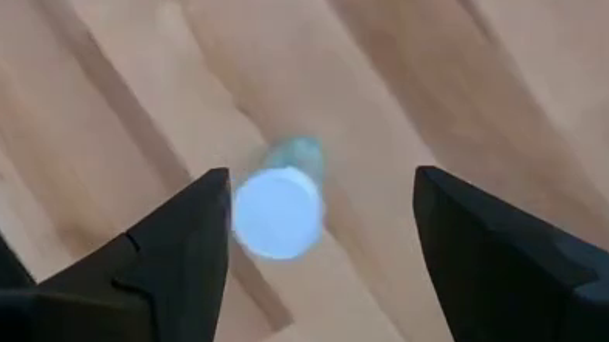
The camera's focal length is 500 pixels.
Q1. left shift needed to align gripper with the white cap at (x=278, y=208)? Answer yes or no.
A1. Yes.

